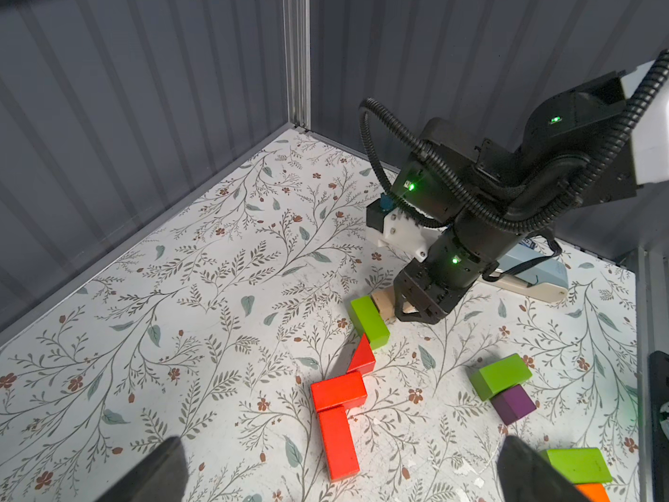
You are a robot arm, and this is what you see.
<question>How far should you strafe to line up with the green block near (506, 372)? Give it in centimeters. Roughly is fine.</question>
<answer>right 20</answer>
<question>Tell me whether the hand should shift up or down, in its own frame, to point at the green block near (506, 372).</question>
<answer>down</answer>
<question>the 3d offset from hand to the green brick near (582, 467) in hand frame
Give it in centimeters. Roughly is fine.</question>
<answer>right 25 / down 23 / forward 14</answer>
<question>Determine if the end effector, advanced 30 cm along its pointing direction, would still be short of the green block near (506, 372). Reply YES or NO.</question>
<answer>NO</answer>
